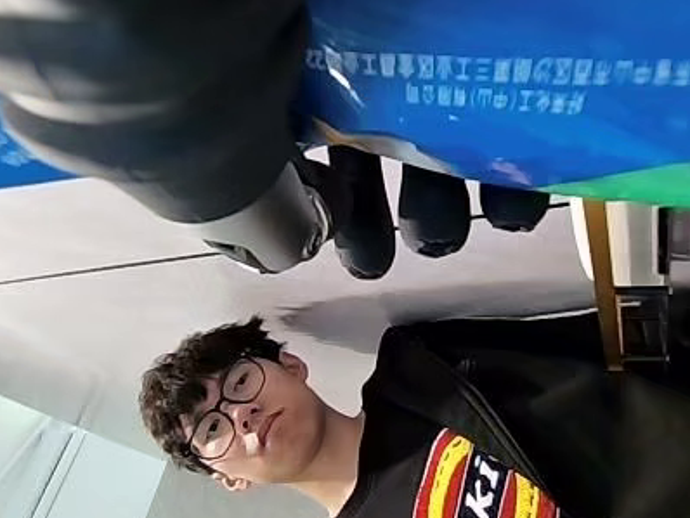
the spot at (533, 7) depth (from camera): 7.4 cm
estimated depth of the spot at (127, 314): 79.6 cm
the spot at (136, 264) camera distance: 68.9 cm
camera-to-spot at (264, 409) distance: 59.1 cm
the spot at (335, 38) depth estimate: 8.5 cm
the spot at (136, 264)–the spot at (335, 38) distance: 65.5 cm
